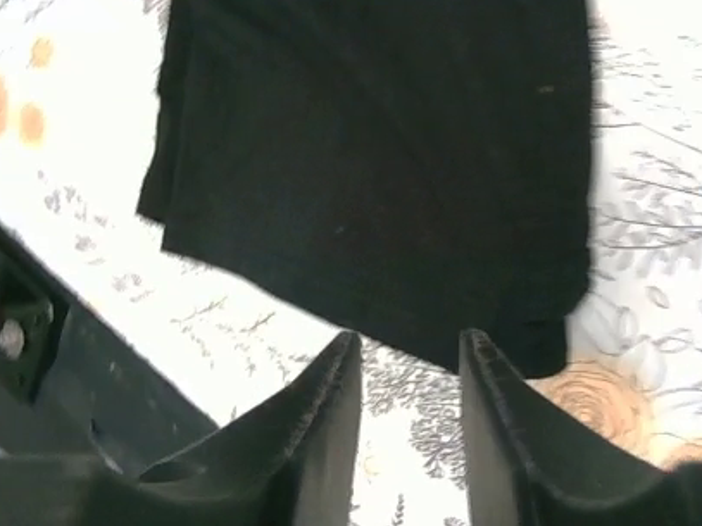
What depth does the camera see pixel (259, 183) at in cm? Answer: ~27.7 centimetres
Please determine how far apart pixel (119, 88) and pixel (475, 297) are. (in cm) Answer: ~20.7 centimetres
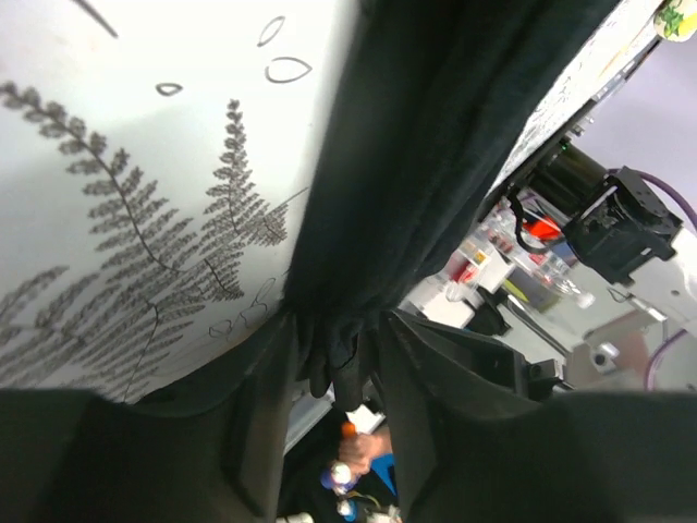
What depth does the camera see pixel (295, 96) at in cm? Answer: ~7.0 centimetres
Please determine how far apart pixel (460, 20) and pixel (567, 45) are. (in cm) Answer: ~1.9 centimetres
